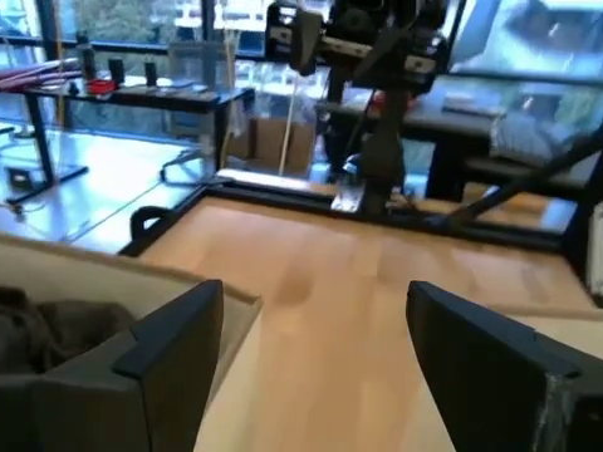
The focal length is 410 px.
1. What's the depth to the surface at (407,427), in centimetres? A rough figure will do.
It's roughly 42 centimetres from the lens.
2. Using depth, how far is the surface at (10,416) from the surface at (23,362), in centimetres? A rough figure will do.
That's roughly 25 centimetres.
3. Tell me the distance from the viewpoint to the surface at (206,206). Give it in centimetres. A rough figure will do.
Around 84 centimetres.
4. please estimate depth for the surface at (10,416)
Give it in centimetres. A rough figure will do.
Roughly 3 centimetres.
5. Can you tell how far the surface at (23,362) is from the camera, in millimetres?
233 millimetres from the camera.
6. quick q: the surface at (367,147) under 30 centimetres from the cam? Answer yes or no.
no
